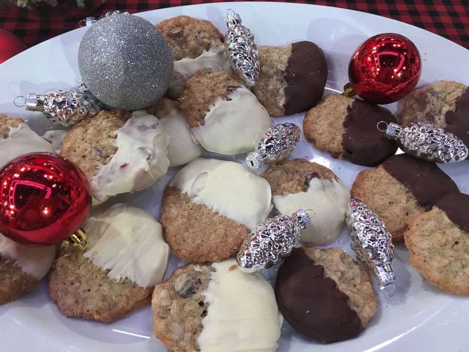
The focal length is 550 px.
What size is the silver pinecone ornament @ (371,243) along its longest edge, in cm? About 6.1 centimeters
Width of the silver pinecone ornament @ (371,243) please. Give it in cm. About 2.4 centimeters
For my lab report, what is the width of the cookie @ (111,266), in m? About 0.077 meters
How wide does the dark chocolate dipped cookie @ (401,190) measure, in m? About 0.064 meters
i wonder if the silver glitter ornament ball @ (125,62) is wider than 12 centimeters No
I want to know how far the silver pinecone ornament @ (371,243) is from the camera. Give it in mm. About 320 millimeters
